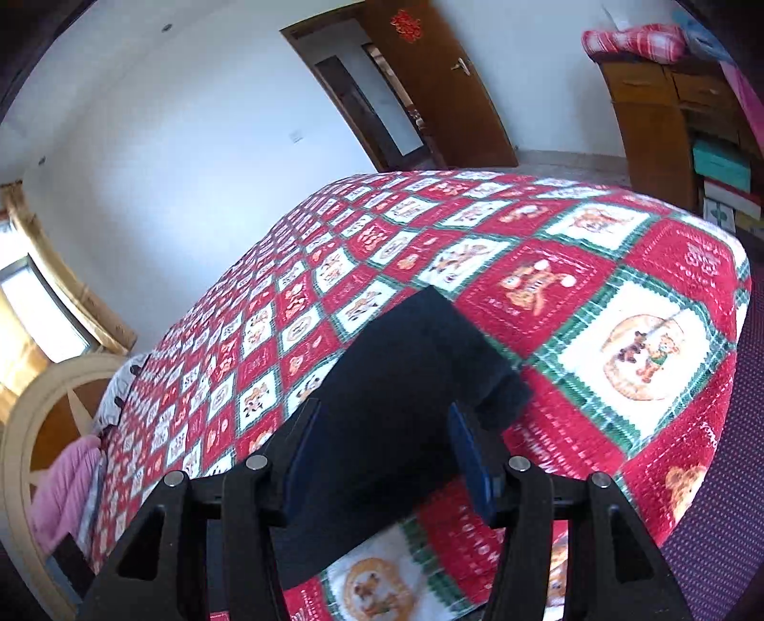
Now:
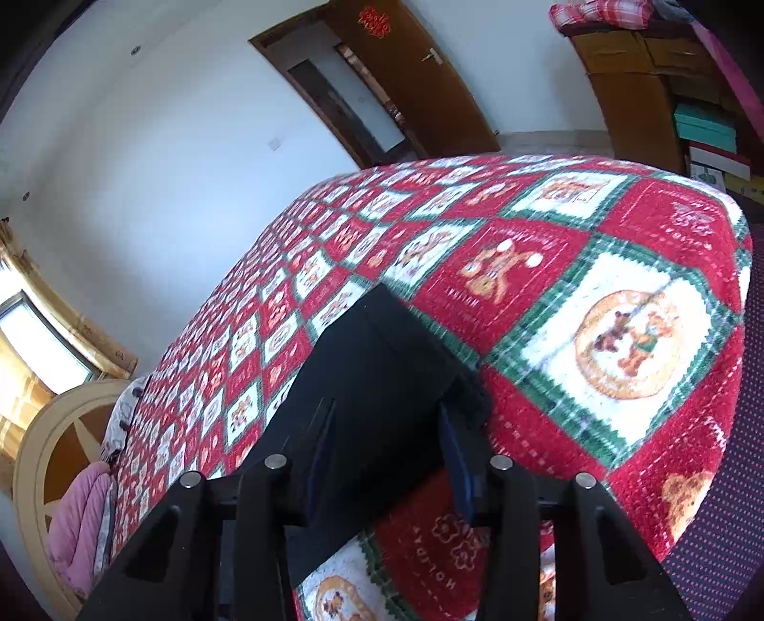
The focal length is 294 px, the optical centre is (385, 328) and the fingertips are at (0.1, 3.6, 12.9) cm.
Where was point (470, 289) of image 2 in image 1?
[510, 300]
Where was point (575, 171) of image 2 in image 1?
[602, 203]
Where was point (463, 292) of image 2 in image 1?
[503, 302]
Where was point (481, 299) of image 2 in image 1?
[522, 310]
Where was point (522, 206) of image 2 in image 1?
[556, 231]
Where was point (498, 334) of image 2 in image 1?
[538, 341]
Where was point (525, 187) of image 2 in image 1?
[557, 213]
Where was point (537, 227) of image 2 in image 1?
[570, 252]
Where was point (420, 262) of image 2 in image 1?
[458, 270]
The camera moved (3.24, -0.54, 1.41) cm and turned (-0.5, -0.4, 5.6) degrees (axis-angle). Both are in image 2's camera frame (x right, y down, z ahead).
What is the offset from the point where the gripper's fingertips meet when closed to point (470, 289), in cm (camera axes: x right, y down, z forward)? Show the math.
Match in image 1: (510, 300)
Lens distortion: too large to triangulate
Estimated depth ≈ 17.1 cm
Right of the camera ≈ 5.1 cm
Down from the camera ≈ -2.4 cm
Offset = (right, down, depth) − fingertips = (5.1, -2.4, 17.1) − (0.1, 3.6, 12.9) = (5.0, -6.0, 4.2) cm
Would closing now pinch that exact spot? no
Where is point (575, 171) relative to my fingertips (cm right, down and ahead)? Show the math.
Match in image 1: (602, 203)
Lens distortion: too large to triangulate
Estimated depth ≈ 18.7 cm
Right of the camera ≈ 16.5 cm
Down from the camera ≈ -13.6 cm
Offset = (right, down, depth) − fingertips = (16.5, -13.6, 18.7) − (0.1, 3.6, 12.9) = (16.4, -17.2, 5.8) cm
Would closing now pinch that exact spot? no
